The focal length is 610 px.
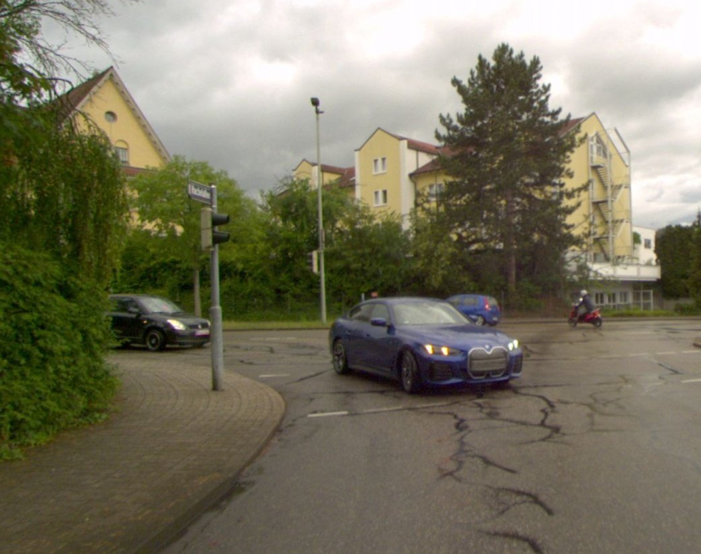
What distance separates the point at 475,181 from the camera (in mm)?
35167

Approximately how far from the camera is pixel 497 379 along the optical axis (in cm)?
892

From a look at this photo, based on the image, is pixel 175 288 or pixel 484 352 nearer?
pixel 484 352

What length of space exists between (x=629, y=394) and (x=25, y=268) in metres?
7.60

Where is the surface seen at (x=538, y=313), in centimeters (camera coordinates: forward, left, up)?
(3528, -1137, -216)

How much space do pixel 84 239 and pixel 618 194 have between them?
164 feet

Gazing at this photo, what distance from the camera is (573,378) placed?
34.2ft

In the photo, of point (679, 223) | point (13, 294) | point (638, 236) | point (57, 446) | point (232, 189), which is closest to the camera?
point (13, 294)

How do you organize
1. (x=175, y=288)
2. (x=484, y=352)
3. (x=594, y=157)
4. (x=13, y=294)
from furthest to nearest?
1. (x=594, y=157)
2. (x=175, y=288)
3. (x=484, y=352)
4. (x=13, y=294)

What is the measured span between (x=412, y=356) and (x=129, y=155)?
49298mm

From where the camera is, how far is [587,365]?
39.4 feet

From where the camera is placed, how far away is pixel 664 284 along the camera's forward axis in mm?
56766

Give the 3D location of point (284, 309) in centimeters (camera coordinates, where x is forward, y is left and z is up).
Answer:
(3723, 312, -186)

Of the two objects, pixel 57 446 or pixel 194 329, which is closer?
pixel 57 446

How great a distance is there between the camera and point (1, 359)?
22.0 feet

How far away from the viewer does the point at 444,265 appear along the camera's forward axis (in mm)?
33654

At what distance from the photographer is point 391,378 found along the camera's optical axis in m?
9.89

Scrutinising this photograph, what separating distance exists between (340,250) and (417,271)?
4318mm

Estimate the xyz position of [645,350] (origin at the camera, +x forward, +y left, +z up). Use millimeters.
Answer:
(13967, -7362, -1822)

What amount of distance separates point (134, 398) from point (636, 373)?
827cm

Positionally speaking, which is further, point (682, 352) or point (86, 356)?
point (682, 352)

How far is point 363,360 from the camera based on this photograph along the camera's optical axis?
435 inches

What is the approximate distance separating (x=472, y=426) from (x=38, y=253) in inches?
201
